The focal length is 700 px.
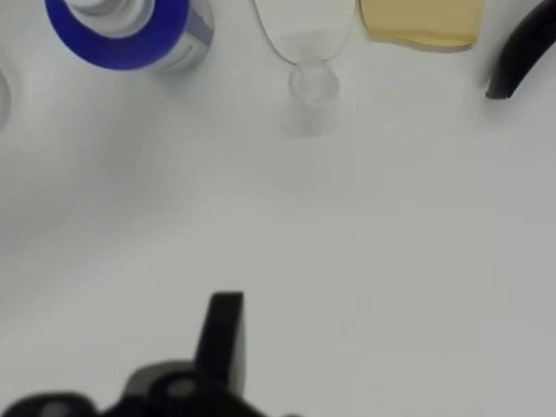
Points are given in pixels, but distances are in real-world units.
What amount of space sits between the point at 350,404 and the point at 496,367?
94 mm

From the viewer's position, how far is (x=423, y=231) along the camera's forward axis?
415mm

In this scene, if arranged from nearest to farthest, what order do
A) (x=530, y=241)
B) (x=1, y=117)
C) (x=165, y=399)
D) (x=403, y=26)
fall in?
(x=165, y=399) < (x=1, y=117) < (x=403, y=26) < (x=530, y=241)

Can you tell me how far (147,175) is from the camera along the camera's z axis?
40.4cm

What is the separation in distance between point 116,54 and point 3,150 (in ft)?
0.56

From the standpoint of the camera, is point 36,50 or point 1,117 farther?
point 36,50

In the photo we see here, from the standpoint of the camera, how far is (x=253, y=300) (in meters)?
0.42

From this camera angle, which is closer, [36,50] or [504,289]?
[36,50]

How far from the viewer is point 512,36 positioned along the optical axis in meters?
0.38

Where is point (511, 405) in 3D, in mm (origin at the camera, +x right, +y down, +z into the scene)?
(148, 125, 435)

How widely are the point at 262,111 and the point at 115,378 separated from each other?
18.3 centimetres

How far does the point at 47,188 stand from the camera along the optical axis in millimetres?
404

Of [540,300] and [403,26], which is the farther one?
[540,300]

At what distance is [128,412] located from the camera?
11.6 centimetres

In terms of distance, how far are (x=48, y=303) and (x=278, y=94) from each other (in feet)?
0.60

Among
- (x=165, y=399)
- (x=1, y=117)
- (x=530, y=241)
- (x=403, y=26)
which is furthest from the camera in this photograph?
(x=530, y=241)

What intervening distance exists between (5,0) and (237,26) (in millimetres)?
124

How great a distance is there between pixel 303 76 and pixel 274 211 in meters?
0.08

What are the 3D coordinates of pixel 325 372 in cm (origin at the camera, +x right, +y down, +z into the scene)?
(3.0, 10.1, 42.8)

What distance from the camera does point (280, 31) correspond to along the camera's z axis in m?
0.39

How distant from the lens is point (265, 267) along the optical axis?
41.5 cm

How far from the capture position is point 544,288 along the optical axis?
42.3 cm

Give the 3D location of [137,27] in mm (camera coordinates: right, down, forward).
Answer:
(-49, -63, 249)
